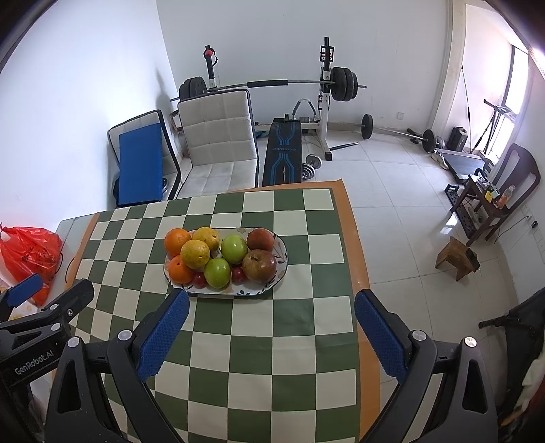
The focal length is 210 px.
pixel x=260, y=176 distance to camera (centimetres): 156
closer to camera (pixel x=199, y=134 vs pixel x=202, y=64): pixel x=199, y=134
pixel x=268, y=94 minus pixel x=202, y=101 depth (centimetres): 88
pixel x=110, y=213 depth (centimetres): 57
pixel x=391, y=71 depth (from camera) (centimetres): 141
